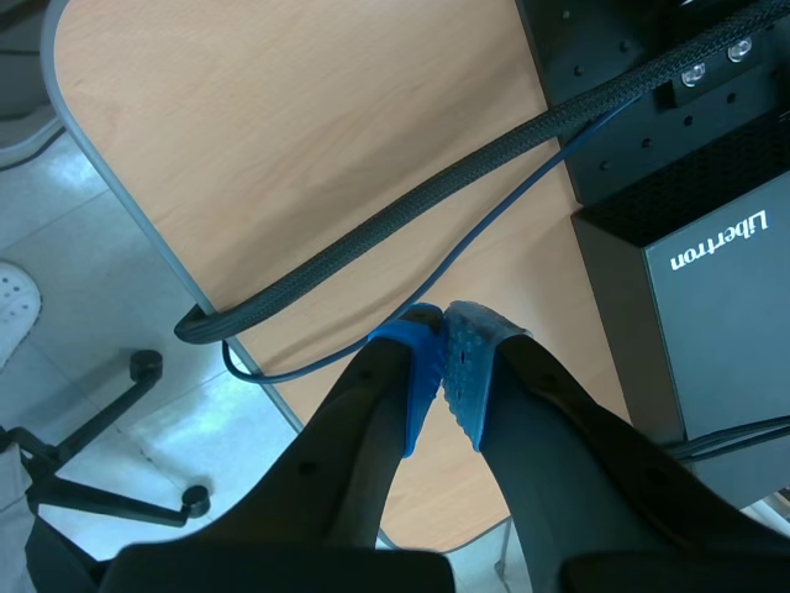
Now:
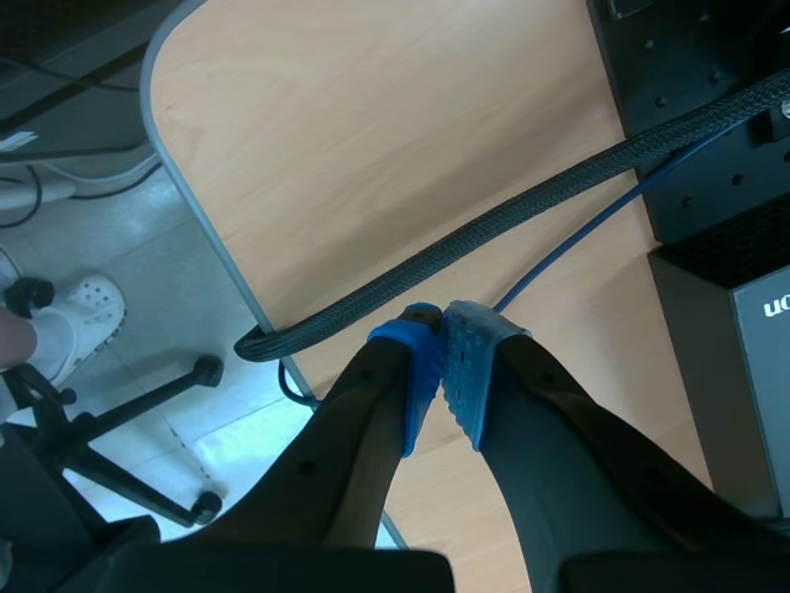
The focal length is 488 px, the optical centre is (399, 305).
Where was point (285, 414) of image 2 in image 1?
[226, 389]
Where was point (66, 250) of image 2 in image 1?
out of view
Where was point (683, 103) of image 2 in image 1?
[597, 72]
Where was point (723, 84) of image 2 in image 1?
[632, 54]
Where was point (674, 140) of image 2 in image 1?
[591, 109]
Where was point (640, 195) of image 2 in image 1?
[562, 161]
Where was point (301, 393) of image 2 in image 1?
[249, 371]
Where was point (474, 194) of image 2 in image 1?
[408, 165]
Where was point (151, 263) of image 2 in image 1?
[62, 243]
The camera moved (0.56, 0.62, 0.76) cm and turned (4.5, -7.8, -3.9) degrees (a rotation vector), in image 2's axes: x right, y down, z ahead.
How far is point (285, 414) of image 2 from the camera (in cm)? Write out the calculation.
In image 1: (226, 389)
Lens distortion: small
With the camera's turn undone = (226, 389) rotated by (-4.5, 7.8, 3.9) degrees = (289, 415)
Parallax in x = 289 - 285 = 4 px, too small to triangulate
Estimated depth ~ 119.8 cm
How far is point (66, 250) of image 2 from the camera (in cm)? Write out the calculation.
In image 1: out of view, so can't triangulate
Estimated depth ~ 103.0 cm
